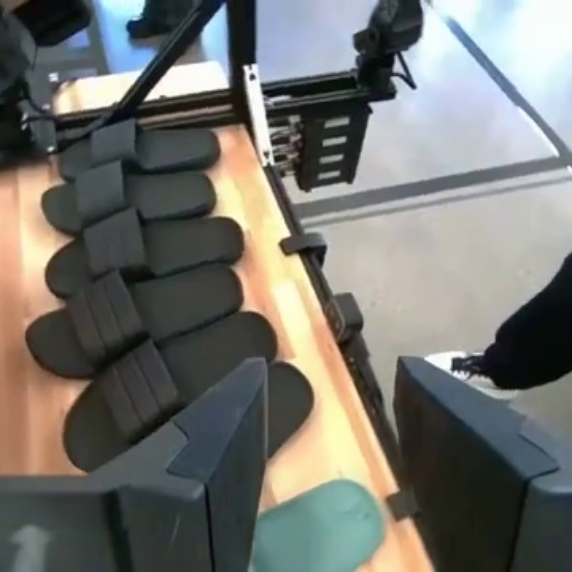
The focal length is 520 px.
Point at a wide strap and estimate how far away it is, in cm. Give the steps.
Pixel: (99, 185)
Endpoints: (76, 199), (124, 187)
Size in pixels = √((124 − 76)² + (199 − 187)²) = 49 px
Physical size ≈ 7.0 cm
Distance from the camera = focal length × physical size ÷ size in pixels = 520 × 7.0 ÷ 49 = 74.3 cm
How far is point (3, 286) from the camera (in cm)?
66.4
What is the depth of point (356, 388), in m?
0.611
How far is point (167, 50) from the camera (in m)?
0.737
